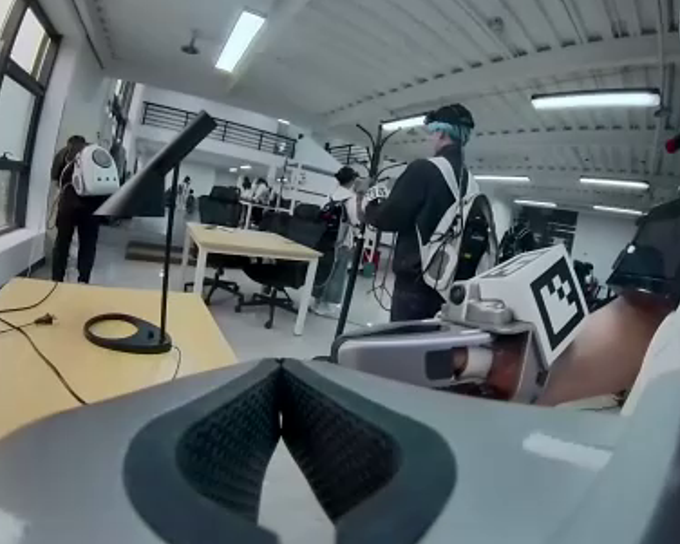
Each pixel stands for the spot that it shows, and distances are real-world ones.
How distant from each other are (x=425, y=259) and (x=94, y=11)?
371.8 cm

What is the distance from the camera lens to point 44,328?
1.253 ft

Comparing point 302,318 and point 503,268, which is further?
point 302,318

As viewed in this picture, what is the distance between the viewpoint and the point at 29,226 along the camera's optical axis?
1664 millimetres

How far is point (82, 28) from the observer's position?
50.58 inches

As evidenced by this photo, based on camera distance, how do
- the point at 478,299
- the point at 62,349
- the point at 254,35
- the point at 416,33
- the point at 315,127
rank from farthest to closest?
the point at 315,127, the point at 416,33, the point at 254,35, the point at 62,349, the point at 478,299

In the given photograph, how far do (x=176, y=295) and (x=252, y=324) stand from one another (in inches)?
64.66

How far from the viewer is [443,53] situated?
7.300ft

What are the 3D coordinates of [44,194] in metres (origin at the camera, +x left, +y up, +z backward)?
(2.963, 0.686, -1.677)

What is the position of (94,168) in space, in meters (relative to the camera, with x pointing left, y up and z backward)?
(1.764, 0.711, -1.379)

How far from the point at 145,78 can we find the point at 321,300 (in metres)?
4.103

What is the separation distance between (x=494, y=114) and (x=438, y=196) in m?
3.419

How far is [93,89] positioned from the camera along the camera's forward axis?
2.152 meters

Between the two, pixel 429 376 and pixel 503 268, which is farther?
pixel 503 268

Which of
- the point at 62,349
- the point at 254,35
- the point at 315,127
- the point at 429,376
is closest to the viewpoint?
the point at 429,376

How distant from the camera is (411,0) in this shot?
155.8cm

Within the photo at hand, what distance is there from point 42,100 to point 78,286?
2.881 metres

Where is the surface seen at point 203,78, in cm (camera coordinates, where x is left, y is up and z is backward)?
(201.8, 300.4, -319.5)

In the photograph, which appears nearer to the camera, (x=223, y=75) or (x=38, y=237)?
(x=38, y=237)

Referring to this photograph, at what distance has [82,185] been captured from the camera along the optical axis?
135.4 centimetres

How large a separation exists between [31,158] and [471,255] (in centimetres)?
375.3

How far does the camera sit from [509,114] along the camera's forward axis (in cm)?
319.8

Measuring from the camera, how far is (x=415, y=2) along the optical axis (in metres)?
1.575
